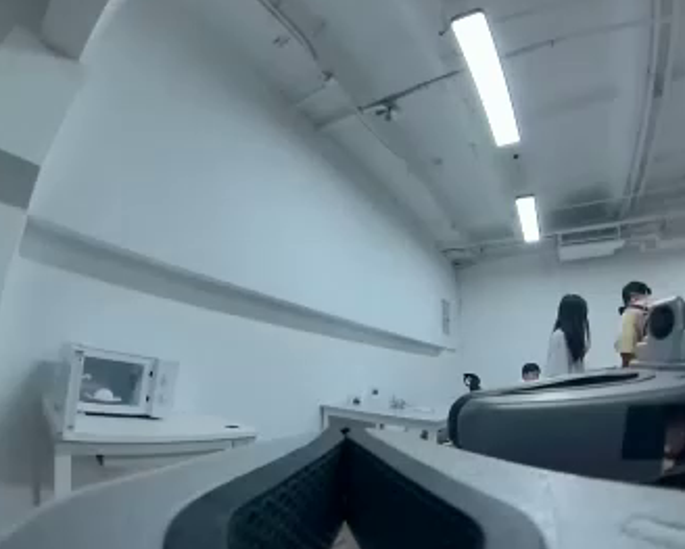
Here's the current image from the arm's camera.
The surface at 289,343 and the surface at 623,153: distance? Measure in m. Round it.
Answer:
I get 4.1 m.
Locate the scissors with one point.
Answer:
I don't see the scissors anywhere in the frame.
